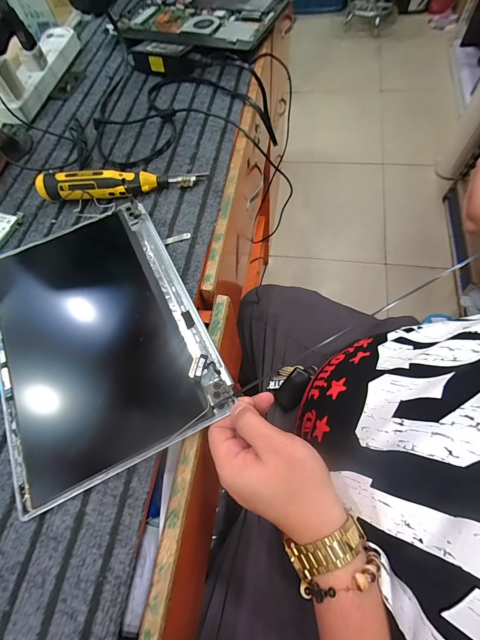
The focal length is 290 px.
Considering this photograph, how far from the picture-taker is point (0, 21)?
38.8 centimetres

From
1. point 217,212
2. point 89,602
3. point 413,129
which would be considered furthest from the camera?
point 413,129

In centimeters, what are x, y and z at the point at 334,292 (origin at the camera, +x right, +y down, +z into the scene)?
(39.2, -10.8, 123.4)

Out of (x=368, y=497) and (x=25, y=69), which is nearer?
(x=368, y=497)

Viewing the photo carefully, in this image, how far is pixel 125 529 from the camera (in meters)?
0.248

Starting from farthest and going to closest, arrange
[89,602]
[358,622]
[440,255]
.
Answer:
[440,255] > [89,602] > [358,622]

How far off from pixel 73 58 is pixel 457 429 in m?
0.864

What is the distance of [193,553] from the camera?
1.372ft

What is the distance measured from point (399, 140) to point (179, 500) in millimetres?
1833

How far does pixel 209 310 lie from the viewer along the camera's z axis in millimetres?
373

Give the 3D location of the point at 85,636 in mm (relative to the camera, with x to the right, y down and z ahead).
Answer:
(-122, 249, 217)

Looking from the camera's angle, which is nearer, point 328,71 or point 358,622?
point 358,622

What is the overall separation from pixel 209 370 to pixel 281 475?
12.2 cm

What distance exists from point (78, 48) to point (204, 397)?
30.10 inches

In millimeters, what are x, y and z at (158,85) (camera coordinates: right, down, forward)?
(-142, -406, 529)

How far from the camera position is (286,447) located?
235 mm

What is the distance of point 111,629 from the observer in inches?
8.64

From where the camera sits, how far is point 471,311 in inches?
40.28

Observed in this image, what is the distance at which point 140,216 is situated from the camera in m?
0.399

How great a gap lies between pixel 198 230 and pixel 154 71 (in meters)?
0.378

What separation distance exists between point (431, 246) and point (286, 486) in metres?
1.345

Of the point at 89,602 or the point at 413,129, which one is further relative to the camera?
the point at 413,129

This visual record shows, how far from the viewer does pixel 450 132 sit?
1.508 metres
